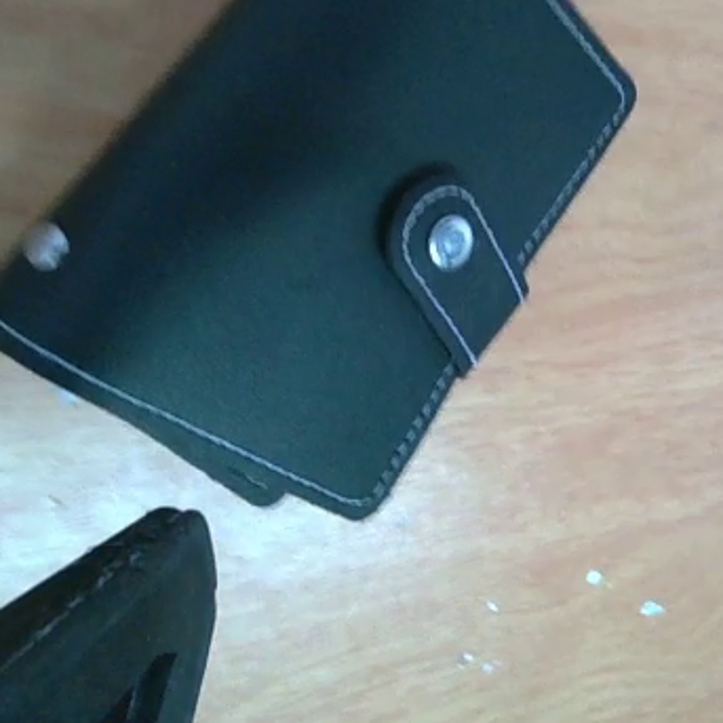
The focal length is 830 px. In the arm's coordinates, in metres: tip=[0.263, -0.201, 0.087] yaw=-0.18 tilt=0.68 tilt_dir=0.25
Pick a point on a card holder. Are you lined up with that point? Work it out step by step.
Card holder: at (298, 247)
Where the gripper would land if lowered straight down: (287, 406)
Gap right in the image: about 0.003 m
Gap up in the image: about 0.027 m
Image right, in the arm's axes = (cos(yaw), sin(yaw)) = (cos(-0.18), sin(-0.18)) = (0.984, -0.179)
Image up, in the arm's axes = (-sin(yaw), cos(yaw)) = (0.179, 0.984)
Move = gap right * image right + gap up * image up = 0.003 * (0.984, -0.179) + 0.027 * (0.179, 0.984) = (0.008, 0.026) m
Target = tip + move = (0.263, -0.201) + (0.008, 0.026) = (0.271, -0.175) m
Length of the move = sqrt(0.008^2 + 0.026^2) = 0.027 m
Lined up (within 0.02 m)? 0.027 >= 0.02, so no
